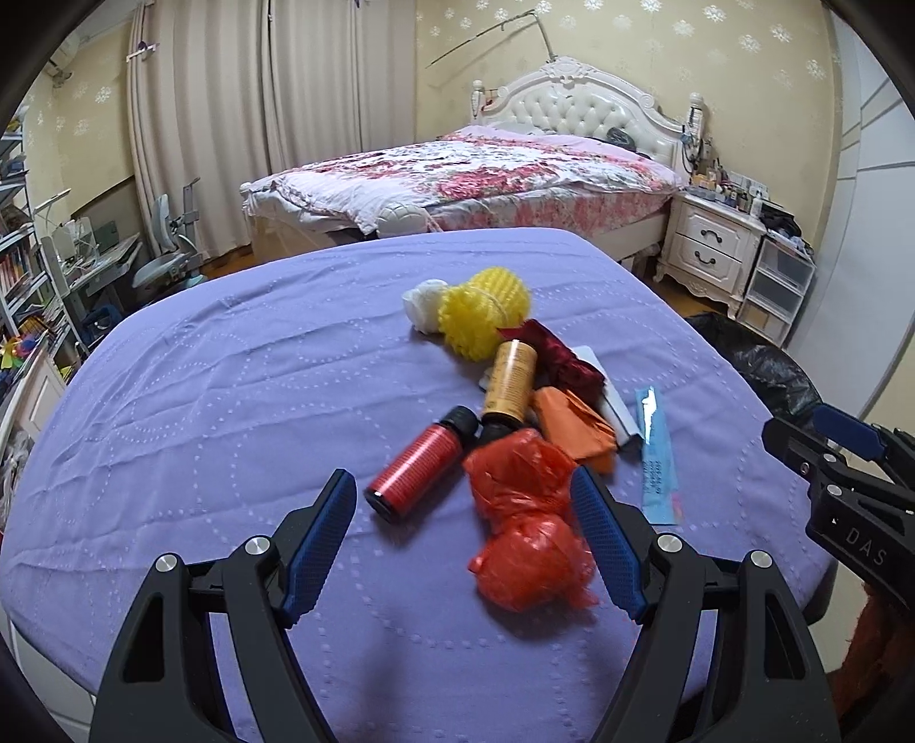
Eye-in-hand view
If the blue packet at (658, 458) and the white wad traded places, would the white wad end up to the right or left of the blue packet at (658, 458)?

right

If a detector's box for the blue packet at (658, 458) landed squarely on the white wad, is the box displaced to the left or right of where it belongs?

left

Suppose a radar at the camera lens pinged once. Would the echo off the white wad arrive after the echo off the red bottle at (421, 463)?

yes

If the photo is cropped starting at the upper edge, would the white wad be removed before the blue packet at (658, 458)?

yes

